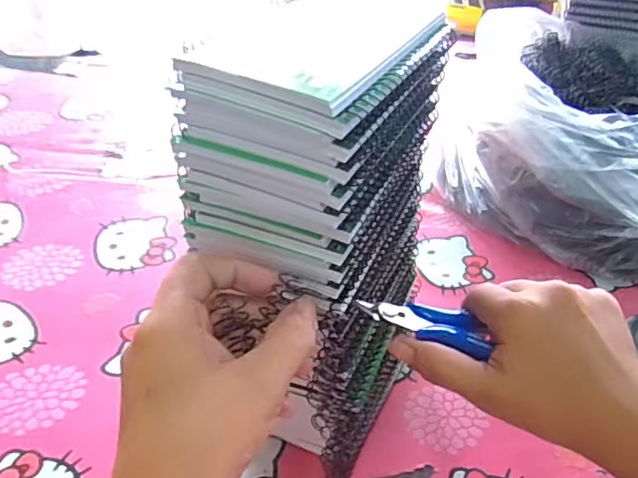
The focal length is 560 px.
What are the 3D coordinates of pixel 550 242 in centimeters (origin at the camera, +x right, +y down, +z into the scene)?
(23.4, 0.4, 53.0)

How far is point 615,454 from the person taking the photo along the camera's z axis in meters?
0.231

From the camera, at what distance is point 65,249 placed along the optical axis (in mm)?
622

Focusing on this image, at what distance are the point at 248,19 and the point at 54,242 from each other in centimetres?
60.2

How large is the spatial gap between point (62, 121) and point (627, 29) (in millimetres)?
739

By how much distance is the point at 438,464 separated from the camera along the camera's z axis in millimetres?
402

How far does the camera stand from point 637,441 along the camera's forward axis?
22.7 centimetres

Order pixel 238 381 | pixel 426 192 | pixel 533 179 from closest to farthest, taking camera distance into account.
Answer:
pixel 238 381 < pixel 533 179 < pixel 426 192

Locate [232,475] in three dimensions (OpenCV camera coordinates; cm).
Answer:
(-3.1, 9.2, 22.6)

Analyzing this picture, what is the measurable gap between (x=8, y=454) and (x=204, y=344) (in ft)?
0.947

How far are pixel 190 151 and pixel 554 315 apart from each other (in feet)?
0.618

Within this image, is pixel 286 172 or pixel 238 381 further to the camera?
pixel 286 172

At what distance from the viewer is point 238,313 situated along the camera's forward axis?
11.03 inches

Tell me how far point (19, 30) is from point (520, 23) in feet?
2.578

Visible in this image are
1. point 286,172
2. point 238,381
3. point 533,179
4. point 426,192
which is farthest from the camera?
point 426,192

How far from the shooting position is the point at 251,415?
23.2 cm

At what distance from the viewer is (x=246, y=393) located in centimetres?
23.5

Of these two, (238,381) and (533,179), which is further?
(533,179)

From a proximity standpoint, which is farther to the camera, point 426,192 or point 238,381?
point 426,192

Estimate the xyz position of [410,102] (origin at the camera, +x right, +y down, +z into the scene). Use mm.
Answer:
(52, -73, 305)

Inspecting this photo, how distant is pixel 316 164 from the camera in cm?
25.7

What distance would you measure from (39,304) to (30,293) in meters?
0.020

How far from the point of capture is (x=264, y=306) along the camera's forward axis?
0.286 metres
